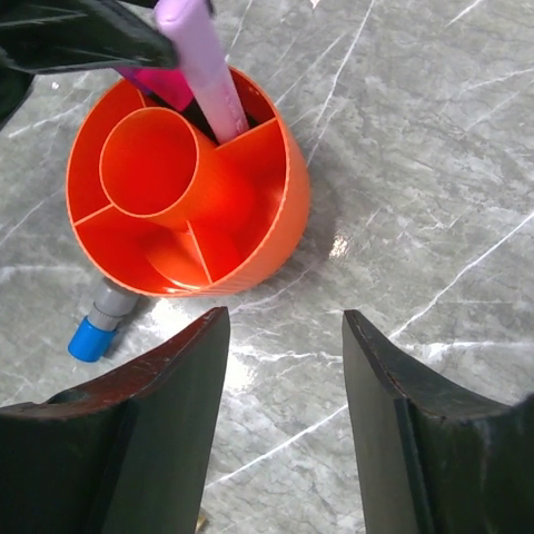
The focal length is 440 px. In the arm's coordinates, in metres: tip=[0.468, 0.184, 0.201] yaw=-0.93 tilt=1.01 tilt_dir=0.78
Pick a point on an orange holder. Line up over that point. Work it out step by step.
Orange holder: at (180, 216)
Going straight down, the gripper lands at: (349, 317)
Error right in the image ~ -0.081 m
Error up in the image ~ 0.057 m
Image right, in the arm's axes = (cos(yaw), sin(yaw)) = (cos(-0.93), sin(-0.93)) = (0.598, -0.802)
Image up, in the arm's axes = (-sin(yaw), cos(yaw)) = (0.802, 0.598)
Move = error right * image right + error up * image up = -0.081 * (0.598, -0.802) + 0.057 * (0.802, 0.598) = (-0.003, 0.099) m
Goal = tip + move = (0.468, 0.184) + (-0.003, 0.099) = (0.465, 0.283) m
Length of the move = sqrt((-0.003)**2 + 0.099**2) = 0.099 m
Lined up to begin with (within 0.02 m)? 0.099 >= 0.02, so no
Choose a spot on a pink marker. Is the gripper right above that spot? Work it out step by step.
Pink marker: at (185, 22)
Going straight down, the gripper lands at: (349, 317)
Error right in the image ~ -0.041 m
Error up in the image ~ 0.118 m
Image right, in the arm's axes = (cos(yaw), sin(yaw)) = (cos(-0.93), sin(-0.93)) = (0.598, -0.802)
Image up, in the arm's axes = (-sin(yaw), cos(yaw)) = (0.802, 0.598)
Move = error right * image right + error up * image up = -0.041 * (0.598, -0.802) + 0.118 * (0.802, 0.598) = (0.070, 0.103) m
Goal = tip + move = (0.468, 0.184) + (0.070, 0.103) = (0.538, 0.287) m
Length of the move = sqrt(0.070**2 + 0.103**2) = 0.125 m
Lined up (within 0.02 m)? 0.125 >= 0.02, so no
